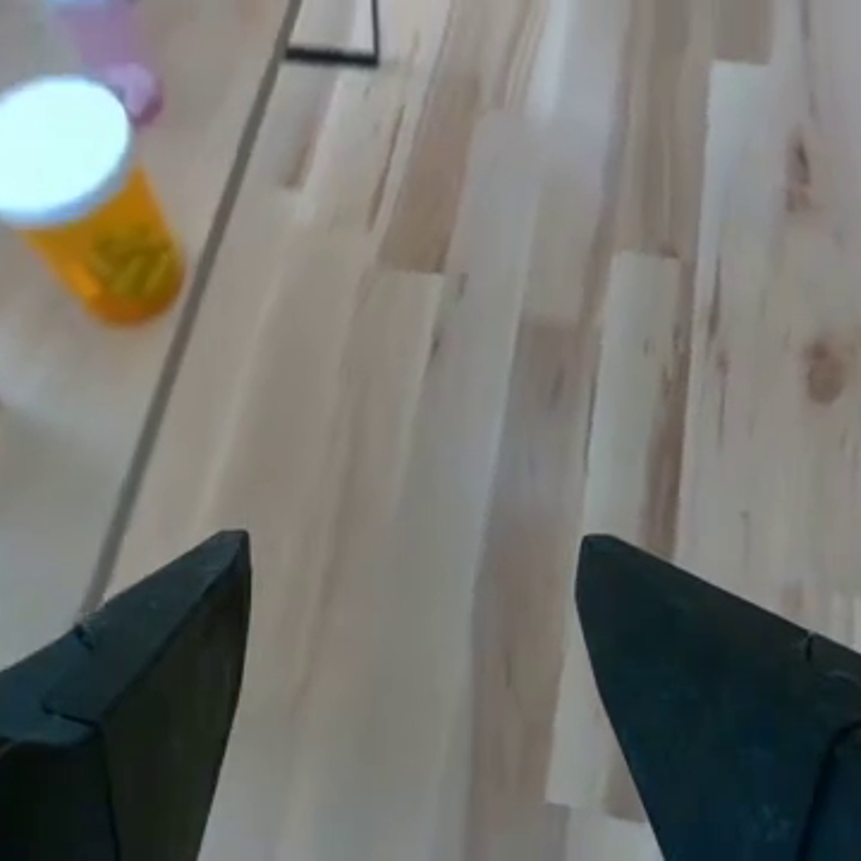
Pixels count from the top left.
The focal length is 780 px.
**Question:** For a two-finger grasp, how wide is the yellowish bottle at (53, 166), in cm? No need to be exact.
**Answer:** 4 cm

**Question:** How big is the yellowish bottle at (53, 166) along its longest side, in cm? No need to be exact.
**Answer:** 7 cm

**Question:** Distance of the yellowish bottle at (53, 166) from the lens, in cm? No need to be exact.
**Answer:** 20 cm

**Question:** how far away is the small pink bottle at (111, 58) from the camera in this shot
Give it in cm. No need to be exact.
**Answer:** 29 cm

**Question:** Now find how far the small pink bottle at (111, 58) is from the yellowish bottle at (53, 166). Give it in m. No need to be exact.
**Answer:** 0.11 m

